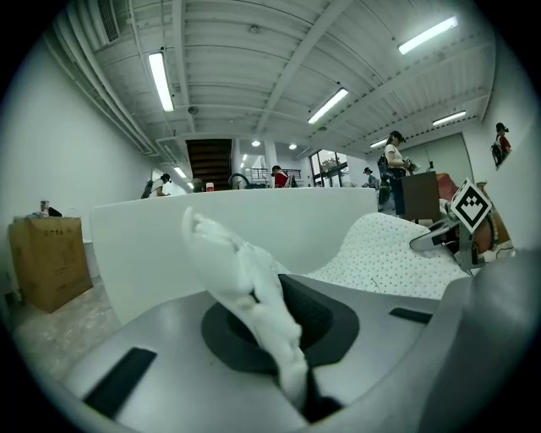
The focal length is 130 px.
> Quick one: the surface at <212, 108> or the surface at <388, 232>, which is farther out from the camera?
The surface at <212, 108>.
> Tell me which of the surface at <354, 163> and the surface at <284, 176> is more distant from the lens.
The surface at <354, 163>.
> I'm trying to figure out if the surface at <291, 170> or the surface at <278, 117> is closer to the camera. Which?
The surface at <278, 117>.
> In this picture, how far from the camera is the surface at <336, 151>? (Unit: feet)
~14.2 ft.
